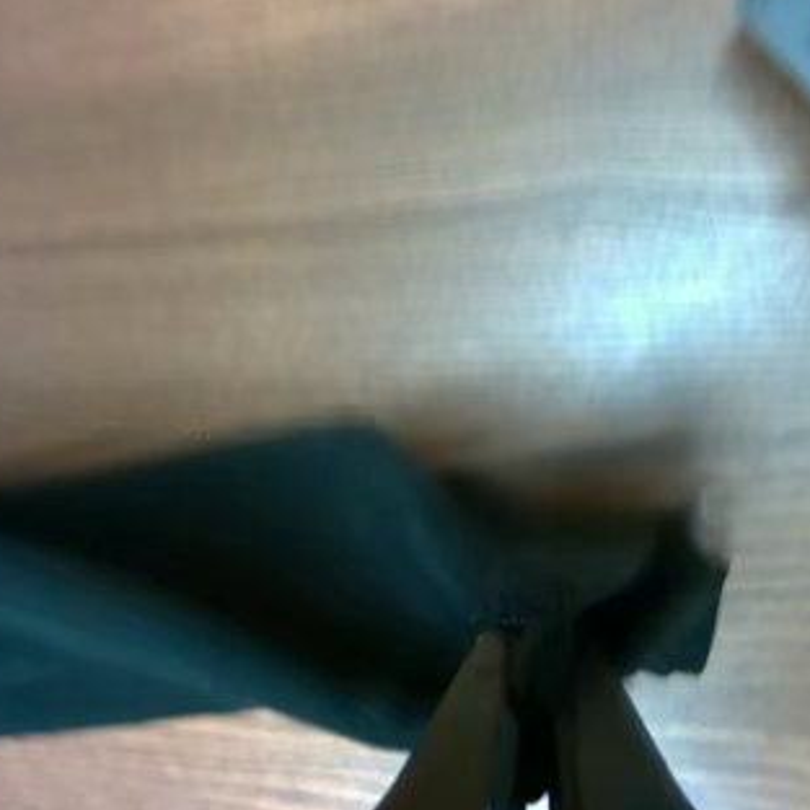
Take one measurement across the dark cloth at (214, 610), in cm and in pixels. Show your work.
Physical span: about 11.3 cm
Opposite edges: (209, 450), (218, 709)
Span in pixels = sqrt((218 - 209)^2 + (709 - 450)^2) = 259 px
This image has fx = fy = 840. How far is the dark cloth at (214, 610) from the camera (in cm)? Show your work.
Distance = focal length * physical span / span in pixels = 840 * 11.3 / 259 = 36.6 cm
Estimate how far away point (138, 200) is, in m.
0.381
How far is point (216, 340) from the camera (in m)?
0.373
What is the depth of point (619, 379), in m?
0.340
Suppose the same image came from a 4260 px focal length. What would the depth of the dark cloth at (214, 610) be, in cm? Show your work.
Distance = focal length * physical span / span in pixels = 4260 * 11.3 / 259 = 185.9 cm
